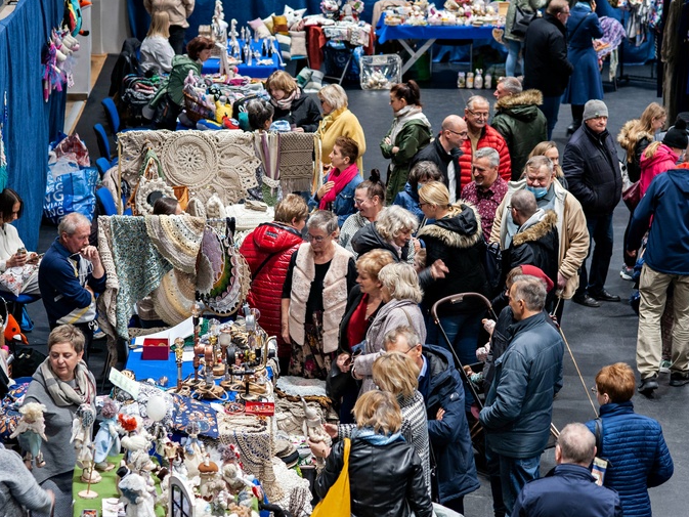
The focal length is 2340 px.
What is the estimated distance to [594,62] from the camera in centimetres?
2432

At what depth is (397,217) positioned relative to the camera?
1302 centimetres

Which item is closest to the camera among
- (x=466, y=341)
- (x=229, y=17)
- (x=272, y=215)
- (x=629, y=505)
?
(x=629, y=505)

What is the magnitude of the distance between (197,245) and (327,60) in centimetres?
1547

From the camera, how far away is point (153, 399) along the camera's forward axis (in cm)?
1034

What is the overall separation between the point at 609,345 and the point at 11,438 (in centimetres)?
649

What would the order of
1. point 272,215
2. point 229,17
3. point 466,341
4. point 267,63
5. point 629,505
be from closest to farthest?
point 629,505
point 466,341
point 272,215
point 267,63
point 229,17

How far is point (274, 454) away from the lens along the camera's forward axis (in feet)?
39.0

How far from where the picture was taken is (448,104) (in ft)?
91.7

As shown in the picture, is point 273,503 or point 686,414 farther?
point 686,414

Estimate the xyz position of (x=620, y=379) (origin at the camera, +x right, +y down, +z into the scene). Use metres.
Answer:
(1.20, 0.53, 10.19)

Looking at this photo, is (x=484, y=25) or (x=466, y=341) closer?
(x=466, y=341)

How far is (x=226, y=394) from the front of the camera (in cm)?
1158

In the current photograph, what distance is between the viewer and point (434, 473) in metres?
11.1

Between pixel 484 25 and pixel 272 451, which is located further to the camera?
pixel 484 25

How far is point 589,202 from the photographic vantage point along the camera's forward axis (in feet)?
55.1

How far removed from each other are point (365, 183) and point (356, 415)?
16.2 ft

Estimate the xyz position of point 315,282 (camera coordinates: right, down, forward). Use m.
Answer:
(-0.16, 0.13, 12.88)

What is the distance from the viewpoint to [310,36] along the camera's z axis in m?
29.0

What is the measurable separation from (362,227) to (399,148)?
318 cm

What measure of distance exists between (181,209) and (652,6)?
15595 mm

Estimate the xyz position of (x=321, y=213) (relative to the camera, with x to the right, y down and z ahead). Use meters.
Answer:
(-0.12, -0.24, 12.58)

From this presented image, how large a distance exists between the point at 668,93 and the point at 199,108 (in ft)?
22.3
